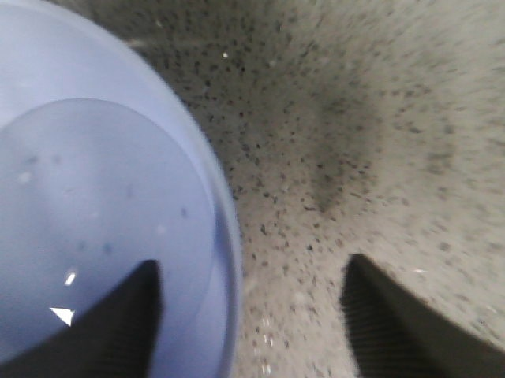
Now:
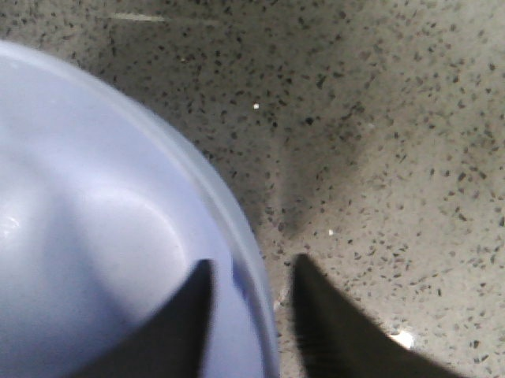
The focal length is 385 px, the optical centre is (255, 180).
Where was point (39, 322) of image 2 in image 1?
[40, 271]
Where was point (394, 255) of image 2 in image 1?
[360, 172]
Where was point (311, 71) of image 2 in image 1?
[269, 17]
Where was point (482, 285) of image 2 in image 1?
[441, 189]
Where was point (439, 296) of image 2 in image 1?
[405, 204]
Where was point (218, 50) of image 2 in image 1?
[186, 8]
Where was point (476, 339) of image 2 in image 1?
[444, 240]
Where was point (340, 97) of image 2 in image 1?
[297, 36]
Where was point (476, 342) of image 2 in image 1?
[443, 243]
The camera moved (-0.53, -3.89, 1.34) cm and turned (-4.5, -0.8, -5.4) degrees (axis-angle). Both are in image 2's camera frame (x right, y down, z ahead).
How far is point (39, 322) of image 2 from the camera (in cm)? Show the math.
In image 1: (40, 271)
Lens distortion: small
With the camera's turn undone = (40, 271) rotated by (4.5, 0.8, 5.4) degrees = (44, 219)
Shift in y = 219 − 322 = -103 px
Pixels from centre = 219 − 180 = 39 px
Depth = (focal length × move down − pixels from centre × move ahead) / shift = (385 × (-3.89) − 39 × 1.34) / (-103) = (-1497.65 − 52.26) / (-103) = -1549.91 / (-103) = 15.0 cm
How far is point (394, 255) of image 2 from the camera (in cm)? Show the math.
In image 1: (360, 172)
Lens distortion: small
With the camera's turn undone = (360, 172) rotated by (4.5, 0.8, 5.4) degrees = (368, 152)
Shift in y = 152 − 255 = -103 px
Pixels from centre = 152 − 180 = -28 px
Depth = (focal length × move down − pixels from centre × move ahead) / shift = (385 × (-3.89) − (-28) × 1.34) / (-103) = (-1497.65 − (-37.52)) / (-103) = -1460.13 / (-103) = 14.2 cm
